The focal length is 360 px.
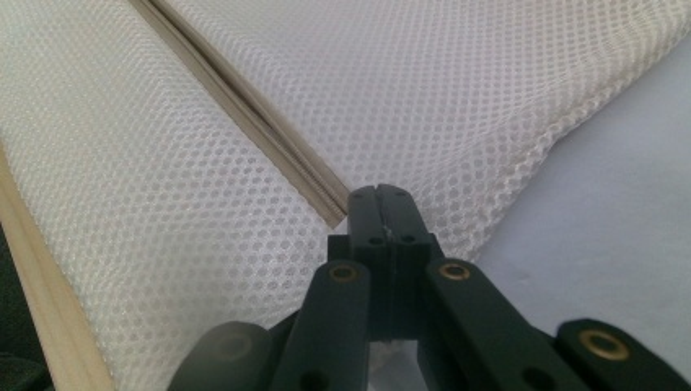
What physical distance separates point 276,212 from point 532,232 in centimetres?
8.1

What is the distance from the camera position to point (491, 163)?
0.334 feet

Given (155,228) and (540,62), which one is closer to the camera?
(155,228)

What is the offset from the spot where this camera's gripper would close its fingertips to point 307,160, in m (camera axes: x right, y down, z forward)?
(-0.022, -0.018, 0.007)

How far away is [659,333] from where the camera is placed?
97 mm

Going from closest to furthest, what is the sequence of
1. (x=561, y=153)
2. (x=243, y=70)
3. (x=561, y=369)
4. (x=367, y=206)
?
(x=561, y=369) → (x=367, y=206) → (x=561, y=153) → (x=243, y=70)

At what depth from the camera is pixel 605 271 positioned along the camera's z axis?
0.350 feet

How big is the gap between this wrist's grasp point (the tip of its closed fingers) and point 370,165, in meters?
0.02

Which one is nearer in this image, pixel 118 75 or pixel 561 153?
pixel 561 153

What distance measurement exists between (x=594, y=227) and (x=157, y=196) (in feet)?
0.46

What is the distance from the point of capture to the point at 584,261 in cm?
10.9

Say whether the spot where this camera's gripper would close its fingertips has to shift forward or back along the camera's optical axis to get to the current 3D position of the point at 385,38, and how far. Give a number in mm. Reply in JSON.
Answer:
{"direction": "forward", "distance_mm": 52}

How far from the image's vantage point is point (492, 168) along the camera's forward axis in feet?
0.33

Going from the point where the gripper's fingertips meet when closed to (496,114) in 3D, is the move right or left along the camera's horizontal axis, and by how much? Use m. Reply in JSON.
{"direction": "right", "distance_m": 0.042}

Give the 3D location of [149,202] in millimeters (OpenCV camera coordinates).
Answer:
(-60, 2, 108)

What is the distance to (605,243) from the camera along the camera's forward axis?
0.11m

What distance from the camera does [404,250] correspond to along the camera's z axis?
7.4 centimetres

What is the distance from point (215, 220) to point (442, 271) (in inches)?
2.55

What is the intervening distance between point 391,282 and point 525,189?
5.3 centimetres

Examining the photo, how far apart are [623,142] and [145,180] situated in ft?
0.55

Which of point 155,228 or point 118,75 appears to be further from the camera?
point 118,75

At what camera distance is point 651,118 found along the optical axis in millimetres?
132

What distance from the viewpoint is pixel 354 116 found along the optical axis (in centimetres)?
13.1

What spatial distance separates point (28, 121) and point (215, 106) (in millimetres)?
94

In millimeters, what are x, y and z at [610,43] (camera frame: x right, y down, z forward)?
(100, -57, 133)

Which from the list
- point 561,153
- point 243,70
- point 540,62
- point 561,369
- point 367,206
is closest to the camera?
point 561,369

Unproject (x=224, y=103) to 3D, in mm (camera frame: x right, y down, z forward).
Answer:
(-50, -38, 147)
